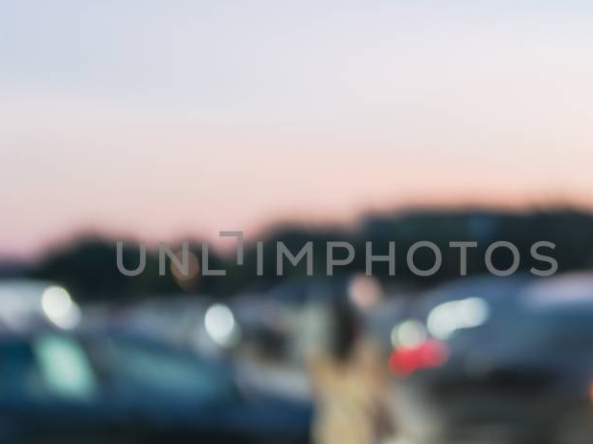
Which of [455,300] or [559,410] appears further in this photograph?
[455,300]

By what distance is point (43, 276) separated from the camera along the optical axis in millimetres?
44792

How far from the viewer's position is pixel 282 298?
1594 inches

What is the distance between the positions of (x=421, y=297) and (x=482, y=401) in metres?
17.8

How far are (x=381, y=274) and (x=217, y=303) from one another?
461cm

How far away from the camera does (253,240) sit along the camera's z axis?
1051 inches

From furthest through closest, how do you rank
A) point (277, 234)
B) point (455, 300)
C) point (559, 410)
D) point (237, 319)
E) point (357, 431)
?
point (237, 319) → point (277, 234) → point (455, 300) → point (559, 410) → point (357, 431)

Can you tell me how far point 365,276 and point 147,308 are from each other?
13.9 metres

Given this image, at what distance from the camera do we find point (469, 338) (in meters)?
17.3

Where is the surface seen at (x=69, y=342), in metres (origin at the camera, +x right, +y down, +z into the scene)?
(-1.37, 0.73, 10.31)

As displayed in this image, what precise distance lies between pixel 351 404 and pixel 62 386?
1.72 metres

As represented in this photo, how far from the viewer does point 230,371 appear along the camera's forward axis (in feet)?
35.8

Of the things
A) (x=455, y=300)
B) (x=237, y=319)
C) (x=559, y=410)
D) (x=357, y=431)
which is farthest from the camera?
(x=237, y=319)

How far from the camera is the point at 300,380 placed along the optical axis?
27.2 m

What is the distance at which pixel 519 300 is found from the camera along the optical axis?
1679 cm

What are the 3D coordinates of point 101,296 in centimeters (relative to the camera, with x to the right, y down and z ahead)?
(-534, 203, 4650)

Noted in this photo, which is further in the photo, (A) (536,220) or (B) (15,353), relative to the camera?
(A) (536,220)

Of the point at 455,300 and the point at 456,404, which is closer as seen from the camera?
the point at 456,404

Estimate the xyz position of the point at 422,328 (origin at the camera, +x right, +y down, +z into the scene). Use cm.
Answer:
(167, 141, 2237)

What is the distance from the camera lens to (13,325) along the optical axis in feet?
33.6

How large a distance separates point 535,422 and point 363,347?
6.31 m

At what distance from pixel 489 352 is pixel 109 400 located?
7.28 meters

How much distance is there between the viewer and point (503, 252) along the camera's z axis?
1470 inches
